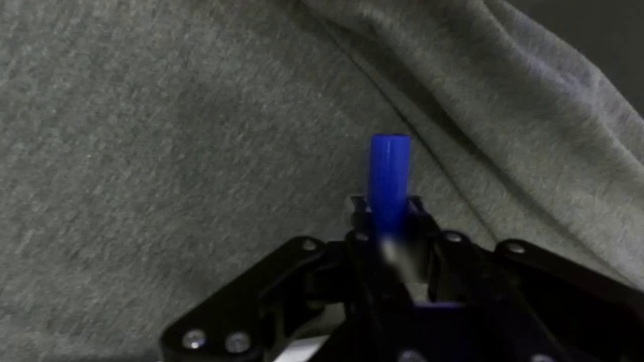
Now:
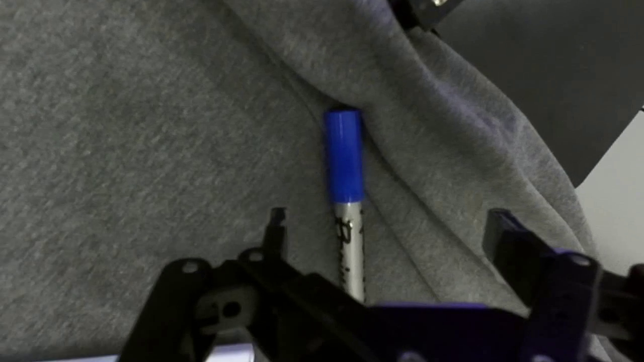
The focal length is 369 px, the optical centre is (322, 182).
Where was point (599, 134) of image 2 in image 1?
out of view
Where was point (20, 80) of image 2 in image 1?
[120, 94]
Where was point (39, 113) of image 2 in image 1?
[138, 124]
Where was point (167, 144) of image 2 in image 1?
[250, 140]
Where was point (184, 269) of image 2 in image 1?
[304, 247]
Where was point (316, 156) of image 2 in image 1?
hidden
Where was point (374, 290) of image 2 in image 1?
hidden
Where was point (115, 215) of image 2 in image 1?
[210, 214]
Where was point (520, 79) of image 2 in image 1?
[586, 36]
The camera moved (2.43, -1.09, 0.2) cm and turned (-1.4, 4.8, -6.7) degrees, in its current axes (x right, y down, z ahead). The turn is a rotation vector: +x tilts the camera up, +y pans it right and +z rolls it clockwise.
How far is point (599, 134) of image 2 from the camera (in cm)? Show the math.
In image 1: out of view, so can't triangulate
Depth ≈ 25.5 cm
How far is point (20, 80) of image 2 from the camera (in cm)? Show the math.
In image 1: (120, 94)
Lens distortion: small
Corrected for the turn = (120, 94) rotated by (1.4, -4.8, 6.7) degrees = (89, 53)
Shift in x = 89 − 20 = 69 px
Pixels from centre = 89 − 322 = -233 px
Depth = (focal length × move right − pixels from centre × move ahead) ÷ shift = (369 × 2.43 − (-233) × 0.2) ÷ 69 = (896.67 − (-46.6)) ÷ 69 = 943.27 ÷ 69 = 13.7 cm
